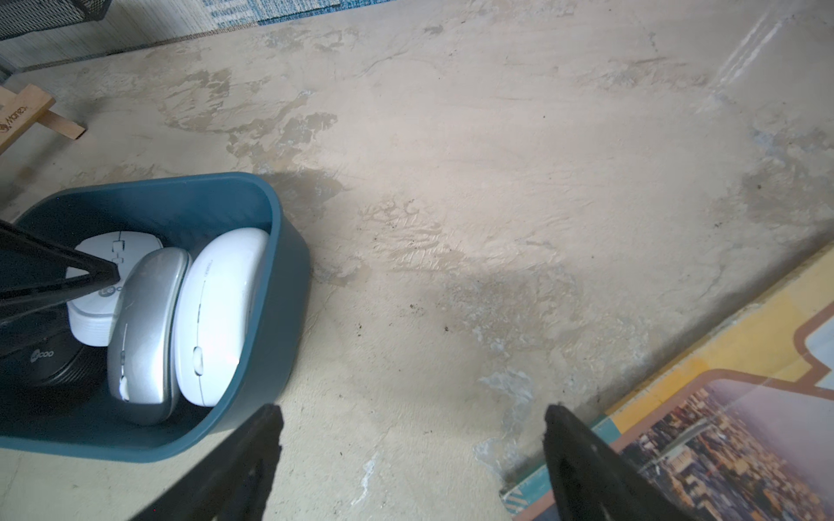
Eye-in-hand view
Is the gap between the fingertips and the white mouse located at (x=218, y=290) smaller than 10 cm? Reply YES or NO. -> NO
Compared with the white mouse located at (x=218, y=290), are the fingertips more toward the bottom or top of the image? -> bottom
